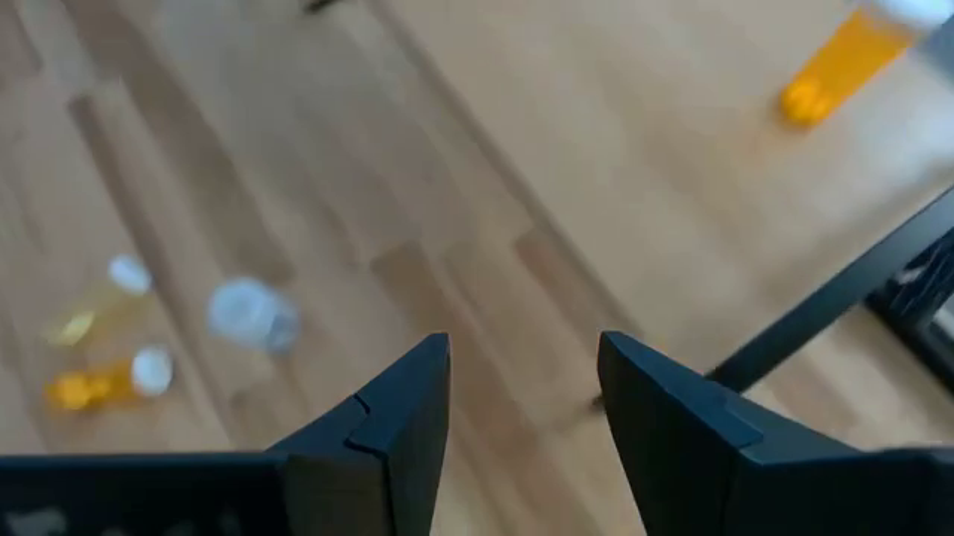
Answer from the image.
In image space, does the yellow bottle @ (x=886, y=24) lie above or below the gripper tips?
above
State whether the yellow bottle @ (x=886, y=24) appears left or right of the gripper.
right
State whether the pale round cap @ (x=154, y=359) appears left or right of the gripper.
left
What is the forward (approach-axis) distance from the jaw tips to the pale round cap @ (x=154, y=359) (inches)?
6.5 inches
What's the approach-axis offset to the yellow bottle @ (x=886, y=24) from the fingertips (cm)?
8.3 centimeters
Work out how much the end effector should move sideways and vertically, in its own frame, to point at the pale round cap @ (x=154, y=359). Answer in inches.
8.7 inches to the left / 4.1 inches down
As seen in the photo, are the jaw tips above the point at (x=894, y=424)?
yes
